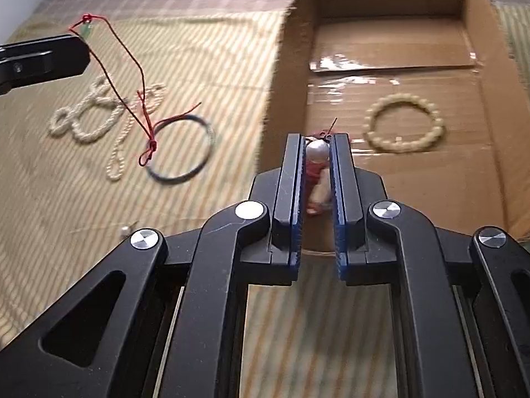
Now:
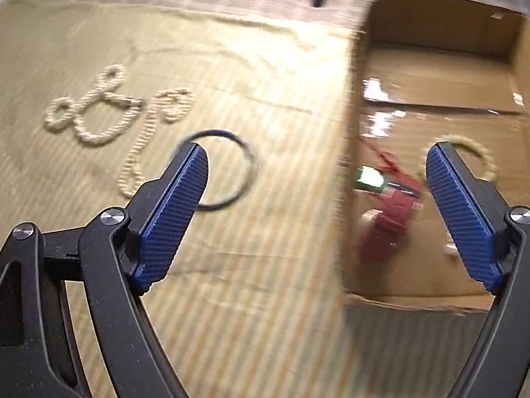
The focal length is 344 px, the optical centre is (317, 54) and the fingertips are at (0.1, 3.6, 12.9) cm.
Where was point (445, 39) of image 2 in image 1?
[392, 5]
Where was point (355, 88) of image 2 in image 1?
[291, 62]
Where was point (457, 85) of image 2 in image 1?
[407, 46]
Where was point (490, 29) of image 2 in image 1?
out of view
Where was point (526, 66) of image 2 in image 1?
[474, 18]
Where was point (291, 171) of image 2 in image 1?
[243, 143]
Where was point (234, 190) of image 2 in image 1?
[196, 163]
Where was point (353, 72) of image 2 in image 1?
[284, 48]
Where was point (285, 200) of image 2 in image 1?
[238, 168]
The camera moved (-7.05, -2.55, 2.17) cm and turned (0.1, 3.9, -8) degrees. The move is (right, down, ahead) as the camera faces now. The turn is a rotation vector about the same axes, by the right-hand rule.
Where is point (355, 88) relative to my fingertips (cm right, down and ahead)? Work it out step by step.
In image 1: (291, 62)
Lens distortion: small
With the camera's turn undone = (291, 62) rotated by (-0.1, -3.9, 8) degrees = (266, 57)
Shift in x = 266 - 355 = -89 px
Pixels from centre = 266 - 317 = -51 px
Depth = (focal length * move right - pixels from centre * move ahead) / shift = (344 * (-7.05) - (-51) * 2.17) / (-89) = (-2425.2 - (-110.67)) / (-89) = -2314.53 / (-89) = 26.0 cm
Right of the camera = (x - centre x) * depth / focal length = (355 - 317) * 26.0 / 344 = 2.9 cm
Down from the camera = (y - centre y) * depth / focal length = (88 - 54) * 26.0 / 344 = 2.6 cm
Offset = (right, down, depth) - fingertips = (2.9, 2.6, 26.0) - (0.1, 3.6, 12.9) = (2.8, -1.0, 13.1) cm
Would the fingertips close on that exact spot? no
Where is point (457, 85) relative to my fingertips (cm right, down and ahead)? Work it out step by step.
In image 1: (407, 46)
Lens distortion: too large to triangulate
Estimated depth: about 30.6 cm
Right of the camera: about 13.4 cm
Down from the camera: about 2.9 cm
Offset = (right, down, depth) - fingertips = (13.4, 2.9, 30.6) - (0.1, 3.6, 12.9) = (13.3, -0.7, 17.7) cm
Would the fingertips close on that exact spot? no
